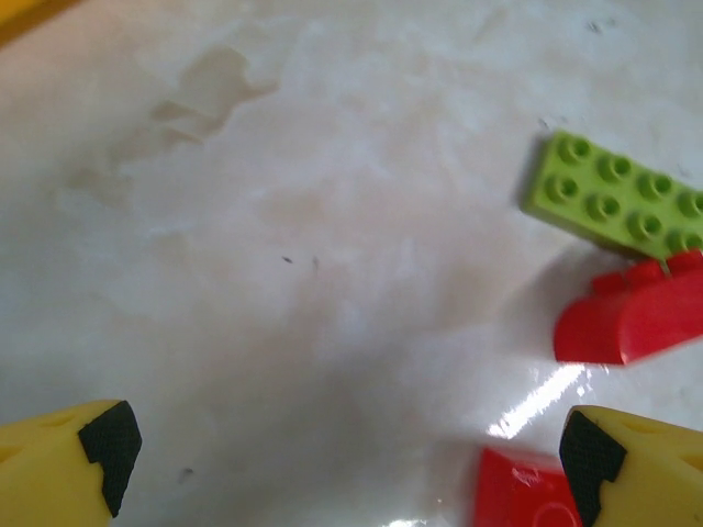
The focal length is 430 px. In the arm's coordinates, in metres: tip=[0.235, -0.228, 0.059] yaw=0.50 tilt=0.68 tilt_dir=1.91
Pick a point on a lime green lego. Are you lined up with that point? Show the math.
Lime green lego: at (589, 191)
Spot straight below the gripper: (328, 404)
Offset right in the image ≈ 0.090 m
Offset up in the image ≈ 0.074 m
Image right, in the arm's axes = (cos(yaw), sin(yaw)) = (cos(0.50), sin(0.50)) = (0.878, 0.479)
Image up, in the arm's axes = (-sin(yaw), cos(yaw)) = (-0.479, 0.878)
Move = offset right · image right + offset up · image up = 0.090 · (0.878, 0.479) + 0.074 · (-0.479, 0.878) = (0.044, 0.108) m
New position = tip + move = (0.235, -0.228) + (0.044, 0.108) = (0.279, -0.120) m
Length of the move = √(0.044² + 0.108²) = 0.117 m
Lined up (within 0.02 m)? 0.117 ≥ 0.02, so no
